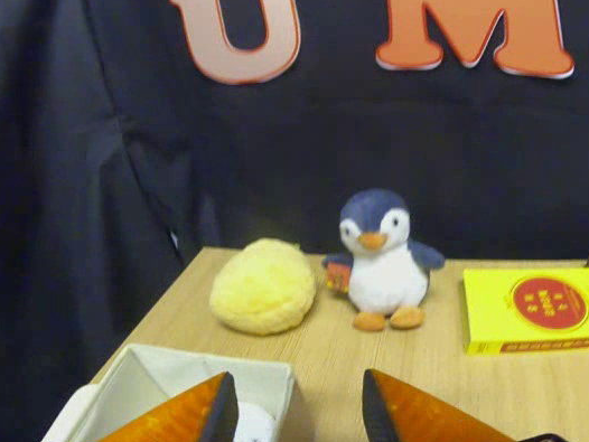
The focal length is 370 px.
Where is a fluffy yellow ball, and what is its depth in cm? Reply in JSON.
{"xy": [261, 295], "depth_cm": 50.2}
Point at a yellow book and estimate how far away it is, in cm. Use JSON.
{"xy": [539, 310], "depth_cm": 44.8}
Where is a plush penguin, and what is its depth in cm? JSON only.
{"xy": [390, 262], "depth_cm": 50.4}
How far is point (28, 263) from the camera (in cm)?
76.4
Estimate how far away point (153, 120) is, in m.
0.892
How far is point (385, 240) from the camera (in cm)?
48.5
